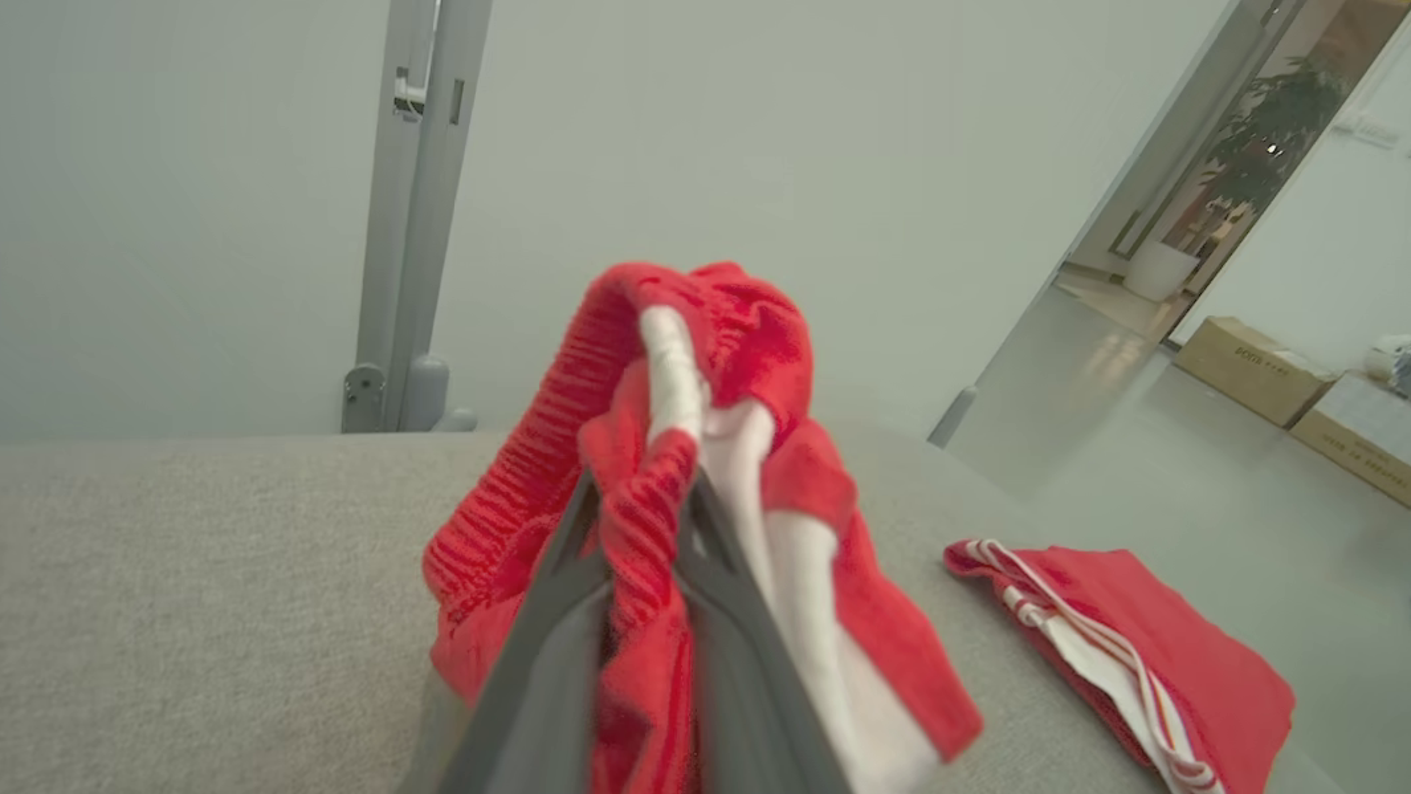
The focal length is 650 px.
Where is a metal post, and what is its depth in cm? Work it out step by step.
Location: (414, 212)
Opposite edges: (370, 204), (453, 214)
Size in pixels = √((453 − 370)² + (214 − 204)²) = 84 px
True size ≈ 7.0 cm
Distance = focal length × true size ÷ size in pixels = 650 × 7.0 ÷ 84 = 54.2 cm
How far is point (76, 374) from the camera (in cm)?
50.5
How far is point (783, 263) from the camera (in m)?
0.787
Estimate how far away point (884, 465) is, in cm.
54.2
